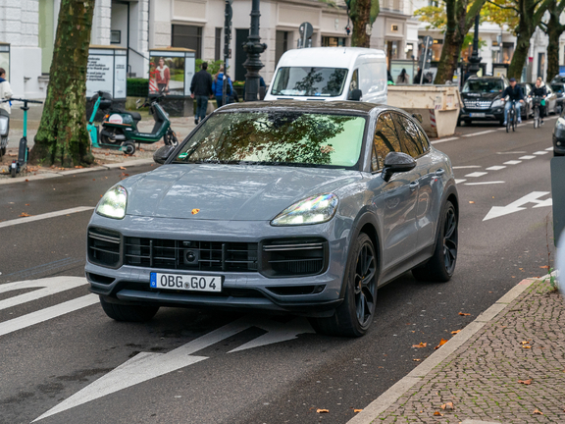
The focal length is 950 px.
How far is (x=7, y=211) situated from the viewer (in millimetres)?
12082

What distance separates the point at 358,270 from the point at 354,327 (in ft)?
1.24

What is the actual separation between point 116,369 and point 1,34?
92.1 feet

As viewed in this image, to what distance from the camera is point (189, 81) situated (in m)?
31.6

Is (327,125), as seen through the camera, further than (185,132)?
No

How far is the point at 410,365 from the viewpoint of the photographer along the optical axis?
5.83 m

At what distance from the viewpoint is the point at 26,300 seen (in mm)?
7357

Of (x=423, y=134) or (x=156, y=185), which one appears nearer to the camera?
(x=156, y=185)

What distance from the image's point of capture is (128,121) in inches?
776

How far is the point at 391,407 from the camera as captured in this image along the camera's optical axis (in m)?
4.67

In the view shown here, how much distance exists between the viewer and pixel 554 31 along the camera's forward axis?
59.2 meters

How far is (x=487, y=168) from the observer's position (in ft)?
63.5

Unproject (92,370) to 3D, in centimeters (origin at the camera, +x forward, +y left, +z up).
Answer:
(562, 112, -93)

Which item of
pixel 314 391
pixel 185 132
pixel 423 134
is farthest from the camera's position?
pixel 185 132

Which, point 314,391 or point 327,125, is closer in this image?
point 314,391

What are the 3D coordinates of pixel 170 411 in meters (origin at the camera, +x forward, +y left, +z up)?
(4.90, 0.58, -1.03)

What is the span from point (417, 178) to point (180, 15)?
119ft

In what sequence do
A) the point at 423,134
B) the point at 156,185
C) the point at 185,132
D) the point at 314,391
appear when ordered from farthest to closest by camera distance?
the point at 185,132 > the point at 423,134 > the point at 156,185 > the point at 314,391

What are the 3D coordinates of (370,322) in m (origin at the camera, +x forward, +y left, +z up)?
(6.53, -0.60, -0.75)

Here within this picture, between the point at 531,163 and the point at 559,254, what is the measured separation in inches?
716

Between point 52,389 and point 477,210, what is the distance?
887 cm

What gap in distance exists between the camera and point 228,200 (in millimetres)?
6054

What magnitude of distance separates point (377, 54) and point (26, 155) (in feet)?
31.4
